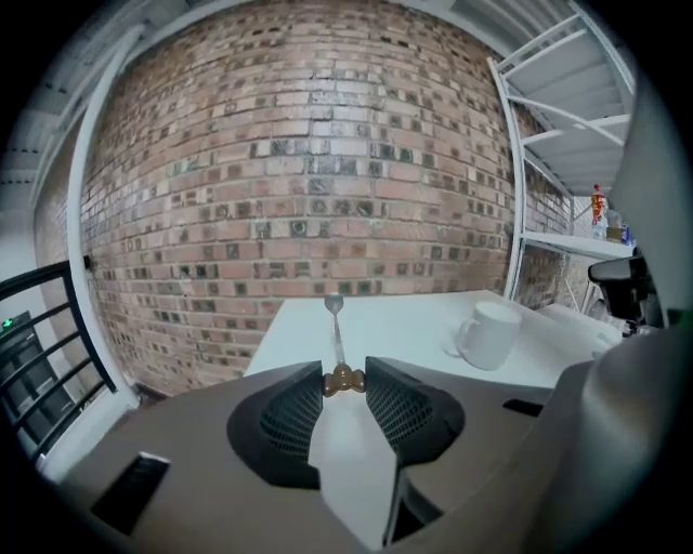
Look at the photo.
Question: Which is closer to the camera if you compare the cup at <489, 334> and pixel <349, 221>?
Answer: cup at <489, 334>

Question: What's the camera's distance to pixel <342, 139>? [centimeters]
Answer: 40.6

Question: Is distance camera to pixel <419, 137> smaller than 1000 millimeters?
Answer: Yes.

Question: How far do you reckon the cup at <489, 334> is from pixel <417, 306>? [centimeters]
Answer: 27.4

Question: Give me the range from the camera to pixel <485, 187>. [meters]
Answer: 0.486

